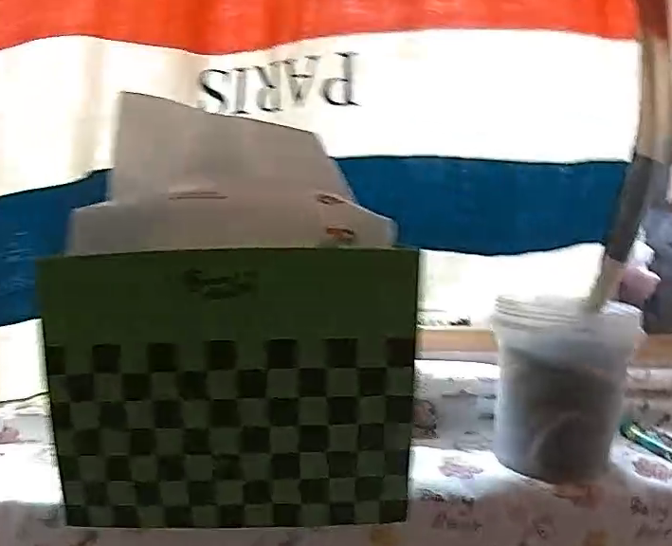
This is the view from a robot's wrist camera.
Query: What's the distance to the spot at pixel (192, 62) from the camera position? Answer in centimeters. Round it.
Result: 36cm.
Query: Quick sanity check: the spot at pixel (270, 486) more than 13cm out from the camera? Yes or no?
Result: Yes.
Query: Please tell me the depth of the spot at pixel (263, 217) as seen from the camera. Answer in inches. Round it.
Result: 10in.
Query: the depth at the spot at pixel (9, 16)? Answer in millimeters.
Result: 242mm.
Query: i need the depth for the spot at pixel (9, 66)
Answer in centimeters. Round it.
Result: 25cm.
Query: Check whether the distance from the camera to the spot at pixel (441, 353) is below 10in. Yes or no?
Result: No.
